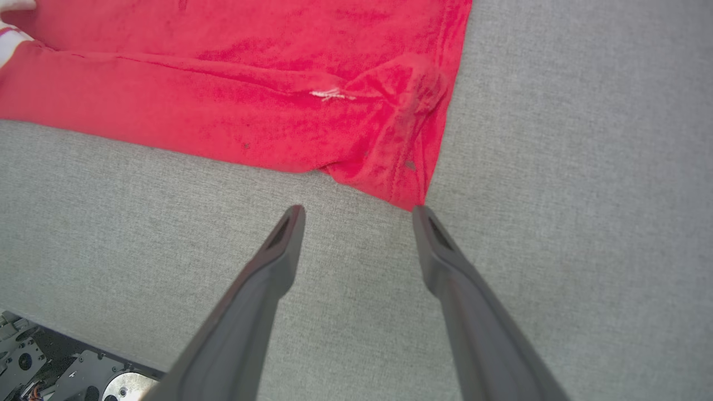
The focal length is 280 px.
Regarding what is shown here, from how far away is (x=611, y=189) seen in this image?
167 millimetres

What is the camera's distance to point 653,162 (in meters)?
0.169

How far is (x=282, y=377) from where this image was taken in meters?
0.172

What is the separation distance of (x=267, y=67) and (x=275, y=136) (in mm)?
49

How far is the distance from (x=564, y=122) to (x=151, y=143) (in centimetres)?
26.8

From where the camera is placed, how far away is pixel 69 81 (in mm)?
175

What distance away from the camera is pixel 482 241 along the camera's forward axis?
0.544 ft

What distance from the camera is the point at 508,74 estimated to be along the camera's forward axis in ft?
0.575

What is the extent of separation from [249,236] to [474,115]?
16.2 centimetres

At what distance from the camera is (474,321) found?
6.6cm

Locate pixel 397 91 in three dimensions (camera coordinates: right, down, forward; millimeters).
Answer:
(24, -59, 150)

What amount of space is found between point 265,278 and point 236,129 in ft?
0.404

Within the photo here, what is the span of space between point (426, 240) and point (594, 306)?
0.509 feet

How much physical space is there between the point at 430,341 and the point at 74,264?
0.804 feet

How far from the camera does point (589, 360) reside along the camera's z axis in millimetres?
161

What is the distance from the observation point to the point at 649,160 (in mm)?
169

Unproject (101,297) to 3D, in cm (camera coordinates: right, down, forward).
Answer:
(-17.4, 6.8, 18.0)

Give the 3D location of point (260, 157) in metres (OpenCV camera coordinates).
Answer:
(-0.057, -0.025, 0.166)
